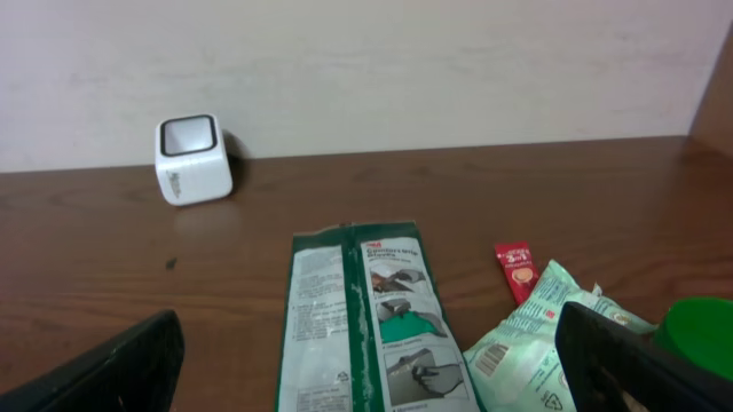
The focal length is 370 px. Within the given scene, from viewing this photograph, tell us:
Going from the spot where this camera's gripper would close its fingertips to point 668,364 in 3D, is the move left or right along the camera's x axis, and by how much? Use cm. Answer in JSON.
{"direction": "right", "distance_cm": 5.3}

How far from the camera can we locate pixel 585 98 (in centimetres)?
58.2

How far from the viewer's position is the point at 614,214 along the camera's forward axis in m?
0.431

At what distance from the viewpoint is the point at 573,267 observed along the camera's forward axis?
0.357m

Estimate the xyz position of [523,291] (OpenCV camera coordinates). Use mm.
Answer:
(139, 75, 320)

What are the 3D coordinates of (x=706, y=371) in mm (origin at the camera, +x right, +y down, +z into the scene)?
(57, 28, 62)

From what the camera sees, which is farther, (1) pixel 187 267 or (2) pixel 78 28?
(2) pixel 78 28

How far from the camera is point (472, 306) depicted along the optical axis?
1.048ft

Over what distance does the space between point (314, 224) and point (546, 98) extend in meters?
0.421

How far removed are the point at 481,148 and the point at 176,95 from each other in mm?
487

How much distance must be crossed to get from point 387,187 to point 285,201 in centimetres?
13.9

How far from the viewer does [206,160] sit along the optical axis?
0.470 meters

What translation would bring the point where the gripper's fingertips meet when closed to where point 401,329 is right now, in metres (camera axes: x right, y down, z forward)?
(0.029, 0.057, 0.180)

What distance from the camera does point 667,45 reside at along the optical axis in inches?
21.42

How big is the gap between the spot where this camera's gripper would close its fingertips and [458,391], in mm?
168

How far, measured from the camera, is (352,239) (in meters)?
0.389

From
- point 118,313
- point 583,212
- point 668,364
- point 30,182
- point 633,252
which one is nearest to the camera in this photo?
point 668,364

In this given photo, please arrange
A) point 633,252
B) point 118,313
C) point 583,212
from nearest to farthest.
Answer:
point 118,313 < point 633,252 < point 583,212

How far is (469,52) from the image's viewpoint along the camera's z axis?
0.542 meters

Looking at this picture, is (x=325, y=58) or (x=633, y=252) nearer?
(x=633, y=252)

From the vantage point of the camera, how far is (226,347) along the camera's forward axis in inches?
11.56

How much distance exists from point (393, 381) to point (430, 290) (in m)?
0.098

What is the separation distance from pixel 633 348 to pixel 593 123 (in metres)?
0.647

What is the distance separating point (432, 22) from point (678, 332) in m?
0.461

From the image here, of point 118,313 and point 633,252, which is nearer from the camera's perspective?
point 118,313

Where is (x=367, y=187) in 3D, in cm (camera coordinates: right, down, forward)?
(0.5, -2.4, 51.4)

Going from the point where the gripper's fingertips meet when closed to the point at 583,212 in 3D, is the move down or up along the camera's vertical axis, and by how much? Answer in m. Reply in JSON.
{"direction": "up", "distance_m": 0.026}
